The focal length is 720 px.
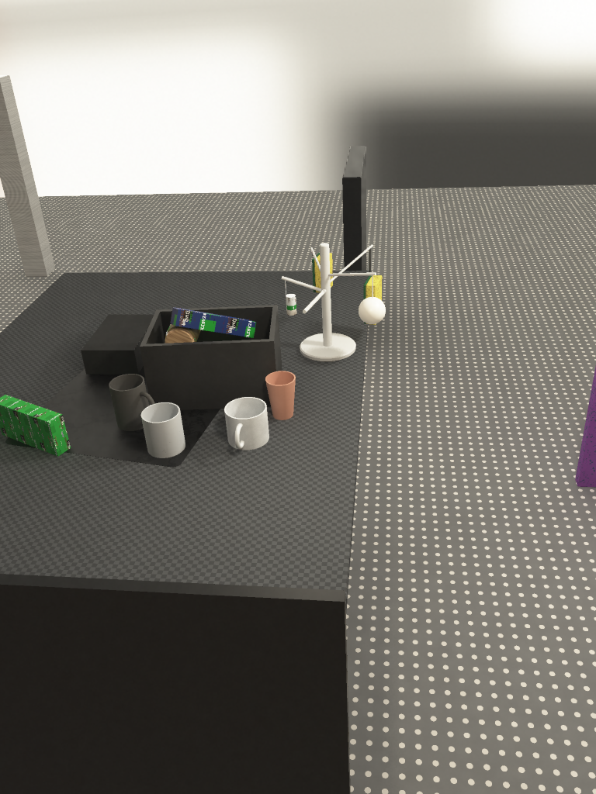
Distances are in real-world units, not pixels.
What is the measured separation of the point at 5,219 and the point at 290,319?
4440mm

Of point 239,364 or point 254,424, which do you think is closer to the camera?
point 254,424

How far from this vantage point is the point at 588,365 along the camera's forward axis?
10.555 feet

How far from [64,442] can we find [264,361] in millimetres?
469

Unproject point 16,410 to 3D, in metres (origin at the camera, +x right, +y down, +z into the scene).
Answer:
(-0.607, 0.029, 1.556)

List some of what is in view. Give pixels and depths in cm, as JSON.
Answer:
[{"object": "box", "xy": [33, 426], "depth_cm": 154.7}]

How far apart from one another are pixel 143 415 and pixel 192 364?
177 millimetres

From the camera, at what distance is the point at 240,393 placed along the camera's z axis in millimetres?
1667

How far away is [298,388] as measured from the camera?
175.4 centimetres

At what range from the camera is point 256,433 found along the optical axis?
1.524 metres

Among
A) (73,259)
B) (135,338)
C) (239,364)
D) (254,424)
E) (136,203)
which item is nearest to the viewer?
(254,424)

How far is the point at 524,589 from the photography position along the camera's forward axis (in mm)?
2103

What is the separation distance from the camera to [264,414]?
1.522m

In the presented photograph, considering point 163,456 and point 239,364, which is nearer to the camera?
point 163,456

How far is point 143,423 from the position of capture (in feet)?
4.929

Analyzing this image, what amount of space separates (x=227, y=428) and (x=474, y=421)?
1589 mm

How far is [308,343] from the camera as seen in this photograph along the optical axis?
1.929m

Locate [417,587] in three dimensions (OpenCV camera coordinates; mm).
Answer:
(354, 563, 2133)
